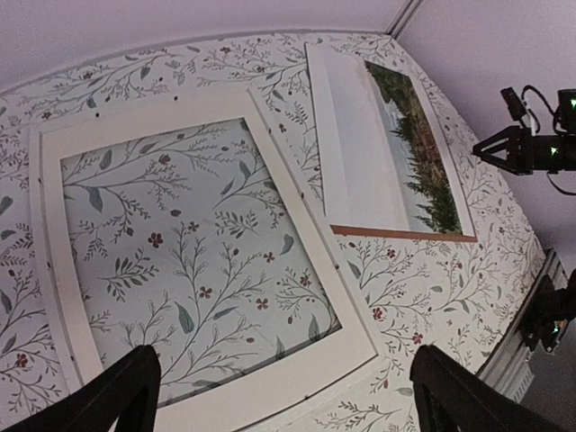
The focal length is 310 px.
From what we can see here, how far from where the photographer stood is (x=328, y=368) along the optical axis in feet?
1.019

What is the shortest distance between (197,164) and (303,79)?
258 millimetres

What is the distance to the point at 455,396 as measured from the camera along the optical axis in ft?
0.211

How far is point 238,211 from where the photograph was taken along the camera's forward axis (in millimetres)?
360

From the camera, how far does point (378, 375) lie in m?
0.323

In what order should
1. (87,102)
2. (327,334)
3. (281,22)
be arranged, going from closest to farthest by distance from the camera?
(327,334) < (87,102) < (281,22)

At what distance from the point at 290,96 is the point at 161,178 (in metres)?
0.247

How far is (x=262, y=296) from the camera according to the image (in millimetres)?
326

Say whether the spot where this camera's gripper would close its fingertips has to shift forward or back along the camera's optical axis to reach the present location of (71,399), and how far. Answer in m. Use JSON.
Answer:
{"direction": "back", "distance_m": 0.039}

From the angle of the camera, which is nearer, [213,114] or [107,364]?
[107,364]

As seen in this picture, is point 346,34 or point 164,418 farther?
point 346,34

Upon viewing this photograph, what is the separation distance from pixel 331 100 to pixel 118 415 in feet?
1.681

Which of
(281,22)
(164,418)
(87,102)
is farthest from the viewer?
(281,22)

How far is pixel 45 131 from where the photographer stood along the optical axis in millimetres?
311

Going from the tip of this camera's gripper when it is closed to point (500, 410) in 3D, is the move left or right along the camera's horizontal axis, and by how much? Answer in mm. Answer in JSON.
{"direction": "right", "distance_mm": 51}

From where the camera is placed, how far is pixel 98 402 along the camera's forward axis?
0.188 ft

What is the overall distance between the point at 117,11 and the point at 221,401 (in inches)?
21.31

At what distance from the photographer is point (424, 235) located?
43.4 centimetres

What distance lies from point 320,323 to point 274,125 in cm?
26.7

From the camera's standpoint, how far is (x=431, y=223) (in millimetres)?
449

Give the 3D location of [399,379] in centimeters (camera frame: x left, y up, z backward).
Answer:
(-14.3, -21.0, -32.7)

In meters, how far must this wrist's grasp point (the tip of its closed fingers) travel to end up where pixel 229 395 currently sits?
0.228

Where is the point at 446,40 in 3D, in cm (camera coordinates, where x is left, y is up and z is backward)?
(-42.0, 44.4, -63.7)

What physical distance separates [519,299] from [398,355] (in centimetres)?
32.9

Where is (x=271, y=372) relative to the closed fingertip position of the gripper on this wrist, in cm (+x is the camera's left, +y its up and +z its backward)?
(1.5, -11.6, -19.8)

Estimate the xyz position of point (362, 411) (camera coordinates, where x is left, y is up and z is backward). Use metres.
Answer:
(-0.090, -0.232, -0.298)

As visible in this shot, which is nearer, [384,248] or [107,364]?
[107,364]
